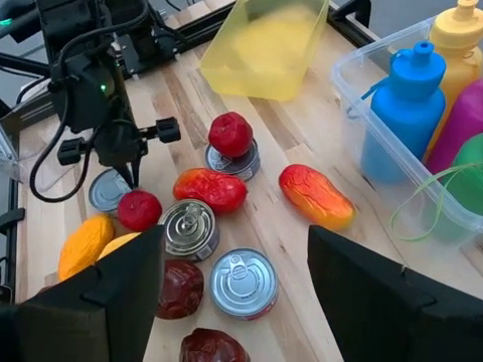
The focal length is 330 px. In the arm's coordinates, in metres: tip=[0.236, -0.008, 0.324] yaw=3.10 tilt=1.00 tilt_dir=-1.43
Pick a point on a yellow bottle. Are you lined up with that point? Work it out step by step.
Yellow bottle: at (459, 29)
Where the gripper would land if lowered straight down: below the image
Error right in the image ≈ 0.218 m
Error up in the image ≈ 0.276 m
Image right, in the arm's axes = (cos(yaw), sin(yaw)) = (cos(3.10), sin(3.10)) = (-0.999, 0.042)
Image up, in the arm's axes = (-sin(yaw), cos(yaw)) = (-0.042, -0.999)
Move = error right × image right + error up × image up = 0.218 × (-0.999, 0.042) + 0.276 × (-0.042, -0.999) = (-0.229, -0.267) m
New position = tip + move = (0.236, -0.008) + (-0.229, -0.267) = (0.007, -0.275) m
Distance to move = √((-0.229)² + (-0.267)²) = 0.352 m
Lined up (within 0.02 m)? 0.352 ≥ 0.02, so no
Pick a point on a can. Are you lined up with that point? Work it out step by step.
Can: at (244, 285)
Where the gripper would land if lowered straight down: below the image
Error right in the image ≈ -0.049 m
Error up in the image ≈ 0.084 m
Image right, in the arm's axes = (cos(yaw), sin(yaw)) = (cos(3.10), sin(3.10)) = (-0.999, 0.042)
Image up, in the arm's axes = (-sin(yaw), cos(yaw)) = (-0.042, -0.999)
Move = error right × image right + error up × image up = -0.049 × (-0.999, 0.042) + 0.084 × (-0.042, -0.999) = (0.045, -0.086) m
New position = tip + move = (0.236, -0.008) + (0.045, -0.086) = (0.281, -0.094) m
Distance to move = √(0.045² + (-0.086)²) = 0.097 m
Lined up (within 0.02 m)? 0.097 ≥ 0.02, so no
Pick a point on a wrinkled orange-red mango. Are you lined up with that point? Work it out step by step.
Wrinkled orange-red mango: at (311, 192)
Where the gripper would land if lowered straight down: below the image
Error right in the image ≈ 0.052 m
Error up in the image ≈ 0.189 m
Image right, in the arm's axes = (cos(yaw), sin(yaw)) = (cos(3.10), sin(3.10)) = (-0.999, 0.042)
Image up, in the arm's axes = (-sin(yaw), cos(yaw)) = (-0.042, -0.999)
Move = error right × image right + error up × image up = 0.052 × (-0.999, 0.042) + 0.189 × (-0.042, -0.999) = (-0.060, -0.187) m
New position = tip + move = (0.236, -0.008) + (-0.060, -0.187) = (0.176, -0.195) m
Distance to move = √((-0.060)² + (-0.187)²) = 0.196 m
Lined up (within 0.02 m)? 0.196 ≥ 0.02, so no
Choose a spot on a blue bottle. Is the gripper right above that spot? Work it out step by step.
Blue bottle: at (408, 104)
Where the gripper would land if lowered straight down: below the image
Error right in the image ≈ 0.159 m
Error up in the image ≈ 0.222 m
Image right, in the arm's axes = (cos(yaw), sin(yaw)) = (cos(3.10), sin(3.10)) = (-0.999, 0.042)
Image up, in the arm's axes = (-sin(yaw), cos(yaw)) = (-0.042, -0.999)
Move = error right × image right + error up × image up = 0.159 × (-0.999, 0.042) + 0.222 × (-0.042, -0.999) = (-0.168, -0.215) m
New position = tip + move = (0.236, -0.008) + (-0.168, -0.215) = (0.068, -0.223) m
Distance to move = √((-0.168)² + (-0.215)²) = 0.273 m
Lined up (within 0.02 m)? 0.273 ≥ 0.02, so no
